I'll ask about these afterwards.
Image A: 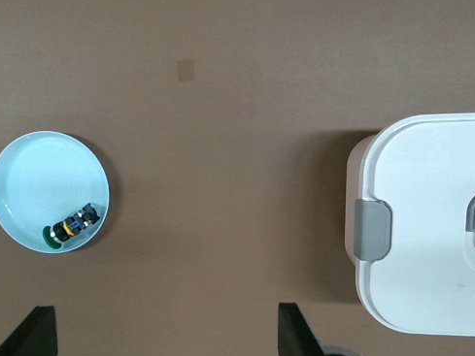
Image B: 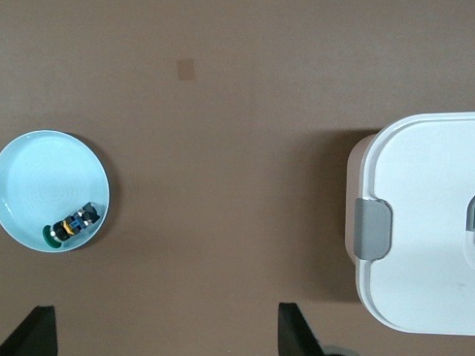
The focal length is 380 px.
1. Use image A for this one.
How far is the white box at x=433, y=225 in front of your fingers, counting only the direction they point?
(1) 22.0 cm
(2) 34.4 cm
(1)
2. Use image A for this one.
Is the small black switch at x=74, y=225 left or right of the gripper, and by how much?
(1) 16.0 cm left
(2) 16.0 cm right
(1)
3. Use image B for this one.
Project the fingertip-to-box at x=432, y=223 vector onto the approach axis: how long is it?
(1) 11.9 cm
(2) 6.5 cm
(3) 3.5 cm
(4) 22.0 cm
(4)
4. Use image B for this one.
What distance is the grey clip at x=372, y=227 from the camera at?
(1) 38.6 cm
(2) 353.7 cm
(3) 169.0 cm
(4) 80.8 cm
(1)
